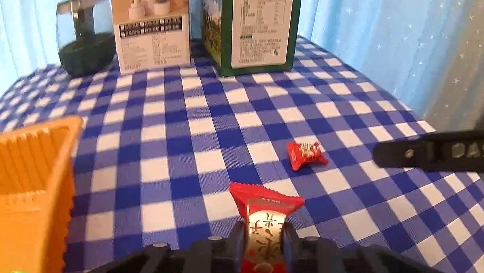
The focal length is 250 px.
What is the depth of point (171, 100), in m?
0.319
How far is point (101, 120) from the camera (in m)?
0.279
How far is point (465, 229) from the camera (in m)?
0.210
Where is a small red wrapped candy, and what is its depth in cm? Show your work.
Pixel: (306, 154)
Opposite edges: (288, 157), (322, 150)
Span in pixels = √((322 − 288)² + (157 − 150)²) = 35 px
Real span ≈ 3.6 cm
Depth = focal length × real span ÷ span in pixels = 250 × 3.6 ÷ 35 = 25.7 cm
